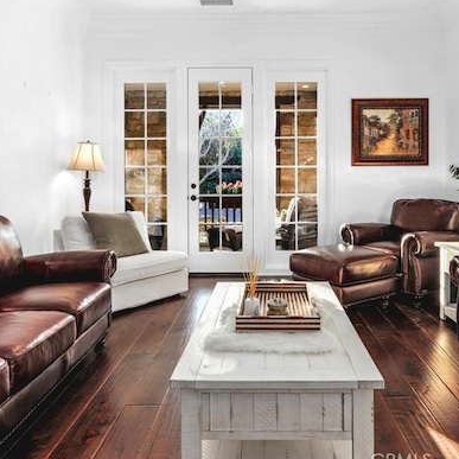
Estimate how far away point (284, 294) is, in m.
2.177
